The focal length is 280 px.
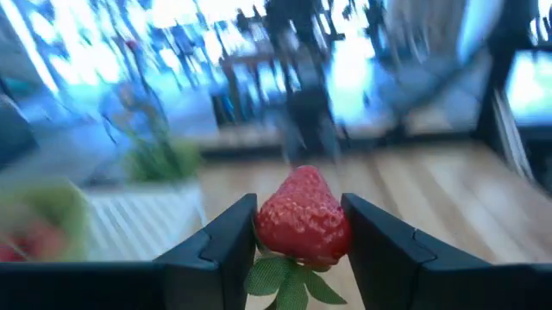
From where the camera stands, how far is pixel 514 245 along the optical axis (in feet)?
1.209

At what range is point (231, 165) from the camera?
0.629 meters

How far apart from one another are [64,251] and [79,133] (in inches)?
145.31

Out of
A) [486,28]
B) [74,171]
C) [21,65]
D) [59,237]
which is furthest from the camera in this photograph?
[21,65]

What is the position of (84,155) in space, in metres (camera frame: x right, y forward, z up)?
(-1.850, 2.655, 0.021)

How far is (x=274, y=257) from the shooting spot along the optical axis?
0.089 m

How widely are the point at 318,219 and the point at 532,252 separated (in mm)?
431

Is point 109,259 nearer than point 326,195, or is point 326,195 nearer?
point 326,195

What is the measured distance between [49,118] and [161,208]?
4.016 meters

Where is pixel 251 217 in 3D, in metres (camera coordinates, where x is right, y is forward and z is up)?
(-0.008, 0.085, -0.018)

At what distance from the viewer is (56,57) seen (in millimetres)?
3157

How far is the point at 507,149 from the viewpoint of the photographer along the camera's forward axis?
1.711 ft

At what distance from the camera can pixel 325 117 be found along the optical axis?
0.595 m

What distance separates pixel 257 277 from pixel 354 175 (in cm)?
49.1

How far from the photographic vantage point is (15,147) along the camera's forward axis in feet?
8.780

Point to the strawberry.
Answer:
(302,226)

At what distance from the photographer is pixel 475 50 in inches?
19.85

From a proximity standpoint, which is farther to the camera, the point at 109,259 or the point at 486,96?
the point at 486,96
